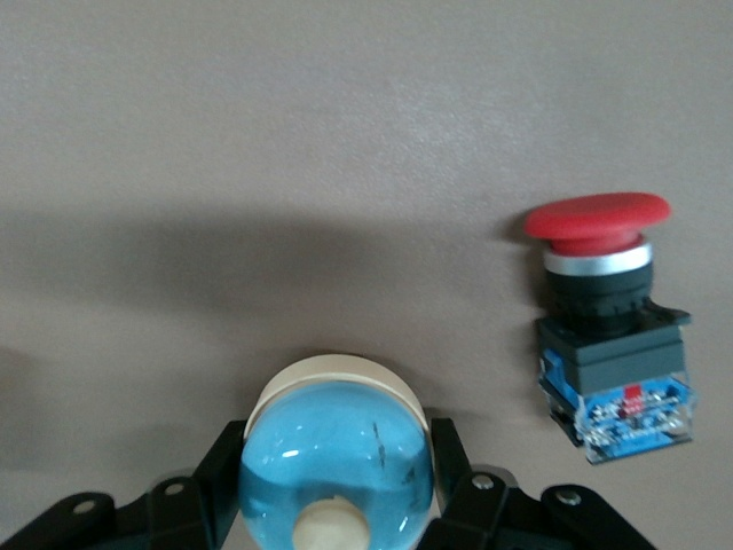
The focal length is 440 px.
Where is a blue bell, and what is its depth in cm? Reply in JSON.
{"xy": [339, 447], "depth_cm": 11.8}
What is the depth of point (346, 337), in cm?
15.1
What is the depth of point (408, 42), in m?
0.134
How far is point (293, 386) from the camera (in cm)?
13.4
